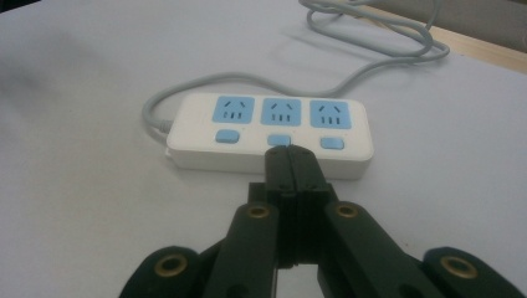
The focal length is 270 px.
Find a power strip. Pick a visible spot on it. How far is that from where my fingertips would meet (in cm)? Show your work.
Where the fingertips would meet: pixel (284, 164), depth: about 11.2 cm
Power strip: pixel (229, 127), depth: about 22.7 cm
Ahead = object depth - fingertip depth = 22.7 - 11.2 = 11.5 cm
Right of the fingertips: about -3.7 cm
Down from the fingertips: about -2.5 cm
Total distance = sqrt(ahead^2 + right^2 + down^2) = sqrt(11.5^2 + (-3.7)^2 + (-2.5)^2) = 12.3 cm
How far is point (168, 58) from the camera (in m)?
0.345
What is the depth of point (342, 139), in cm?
21.7
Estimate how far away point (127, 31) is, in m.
0.391
